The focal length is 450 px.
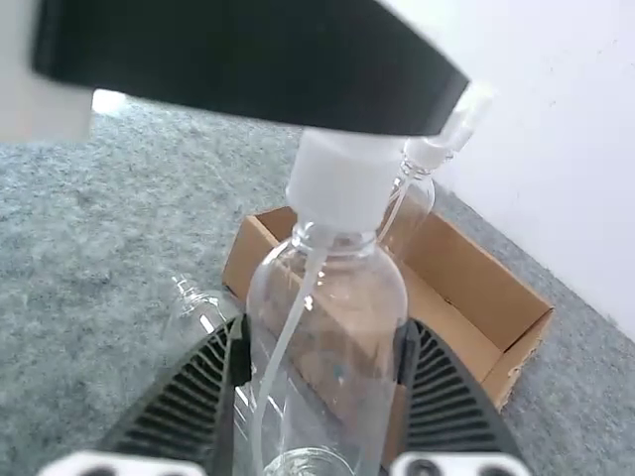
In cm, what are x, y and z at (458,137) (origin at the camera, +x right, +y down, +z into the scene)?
(8.1, -6.2, 27.4)

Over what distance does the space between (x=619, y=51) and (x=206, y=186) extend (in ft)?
1.197

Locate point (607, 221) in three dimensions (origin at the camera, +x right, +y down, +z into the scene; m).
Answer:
(0.261, -0.016, 0.418)

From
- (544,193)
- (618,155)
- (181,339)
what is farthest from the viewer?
(544,193)

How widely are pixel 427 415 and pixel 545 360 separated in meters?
0.302

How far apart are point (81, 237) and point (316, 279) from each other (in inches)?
8.20

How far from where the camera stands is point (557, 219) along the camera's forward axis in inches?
17.59

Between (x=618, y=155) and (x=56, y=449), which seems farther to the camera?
(x=618, y=155)

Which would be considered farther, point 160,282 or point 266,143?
point 266,143

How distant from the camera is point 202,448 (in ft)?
0.262

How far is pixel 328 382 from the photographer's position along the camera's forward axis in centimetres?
11.9

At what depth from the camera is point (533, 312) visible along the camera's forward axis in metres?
0.309

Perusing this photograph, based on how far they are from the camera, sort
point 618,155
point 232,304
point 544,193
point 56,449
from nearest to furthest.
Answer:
point 56,449, point 232,304, point 618,155, point 544,193

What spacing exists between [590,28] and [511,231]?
7.89 inches

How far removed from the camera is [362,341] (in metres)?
0.111

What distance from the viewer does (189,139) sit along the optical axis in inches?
14.87

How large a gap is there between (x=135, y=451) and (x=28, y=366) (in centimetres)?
15.8

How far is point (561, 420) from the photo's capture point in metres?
0.304

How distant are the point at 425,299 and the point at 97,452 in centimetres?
28.9

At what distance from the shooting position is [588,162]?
0.417 m

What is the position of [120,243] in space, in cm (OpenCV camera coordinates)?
(-12.3, 0.3, 26.7)

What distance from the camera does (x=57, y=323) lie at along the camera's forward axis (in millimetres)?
216

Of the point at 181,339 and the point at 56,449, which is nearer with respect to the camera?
the point at 56,449
